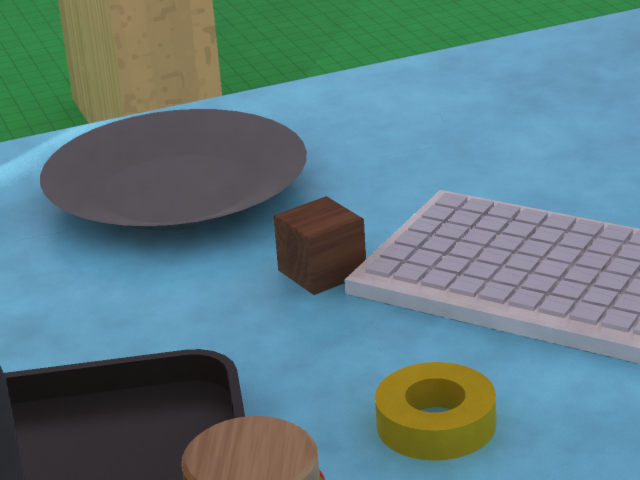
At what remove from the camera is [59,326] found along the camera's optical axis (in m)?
0.951

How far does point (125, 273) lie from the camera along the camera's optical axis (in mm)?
1004

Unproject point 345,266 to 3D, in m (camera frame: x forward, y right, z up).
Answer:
(0.969, 0.016, -0.016)

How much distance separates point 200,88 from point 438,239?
5.628ft

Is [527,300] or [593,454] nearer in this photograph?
[593,454]

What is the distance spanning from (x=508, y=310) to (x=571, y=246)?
8.1cm

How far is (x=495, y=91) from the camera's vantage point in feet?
4.012

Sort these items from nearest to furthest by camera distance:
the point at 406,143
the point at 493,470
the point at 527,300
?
the point at 493,470, the point at 527,300, the point at 406,143

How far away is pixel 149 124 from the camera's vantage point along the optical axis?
116.2cm

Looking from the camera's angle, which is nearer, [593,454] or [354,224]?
[593,454]

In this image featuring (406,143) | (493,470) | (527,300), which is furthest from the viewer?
(406,143)

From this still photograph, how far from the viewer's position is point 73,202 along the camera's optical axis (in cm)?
106.4

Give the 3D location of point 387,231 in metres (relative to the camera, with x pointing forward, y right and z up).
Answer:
(1.031, 0.044, 0.006)

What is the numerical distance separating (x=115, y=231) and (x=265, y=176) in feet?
0.375

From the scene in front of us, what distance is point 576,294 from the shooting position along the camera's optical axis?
91.3 centimetres

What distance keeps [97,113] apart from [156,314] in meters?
1.944

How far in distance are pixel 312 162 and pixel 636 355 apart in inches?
13.36

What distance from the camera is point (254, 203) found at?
1.028 m

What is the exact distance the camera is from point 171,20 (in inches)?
101.68

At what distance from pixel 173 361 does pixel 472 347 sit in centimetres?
17.2

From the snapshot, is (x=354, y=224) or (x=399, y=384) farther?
(x=354, y=224)

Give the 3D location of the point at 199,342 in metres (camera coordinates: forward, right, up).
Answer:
(0.925, -0.071, -0.061)

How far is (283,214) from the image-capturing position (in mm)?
974
